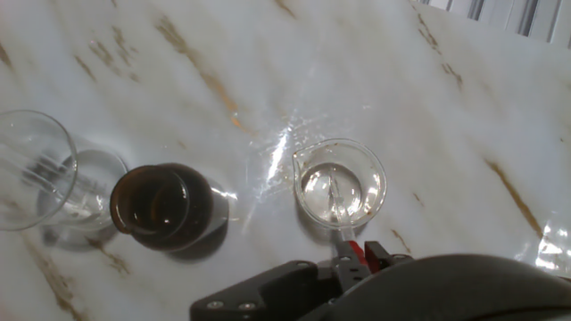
the surface at 451,228 ↔ the surface at 316,155 distance:
0.122 metres.
the surface at 532,252 camera distance:
0.322 metres.
estimated 3D distance, the surface at 543,248 to the surface at 339,42:
0.236 metres.
